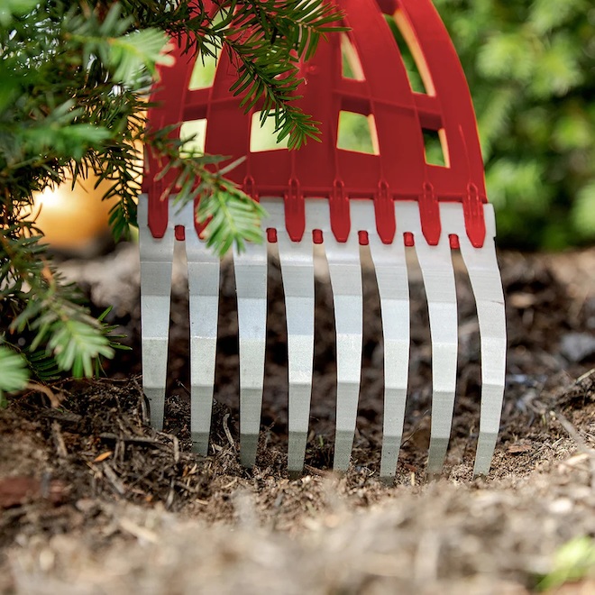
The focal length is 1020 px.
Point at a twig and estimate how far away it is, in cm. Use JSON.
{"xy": [131, 439], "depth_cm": 44.4}
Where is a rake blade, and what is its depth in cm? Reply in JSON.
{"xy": [344, 326], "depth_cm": 47.6}
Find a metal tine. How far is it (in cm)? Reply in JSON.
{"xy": [489, 334], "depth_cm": 48.4}
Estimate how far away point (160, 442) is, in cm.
45.0
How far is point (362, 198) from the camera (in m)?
0.494
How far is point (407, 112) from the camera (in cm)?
50.1
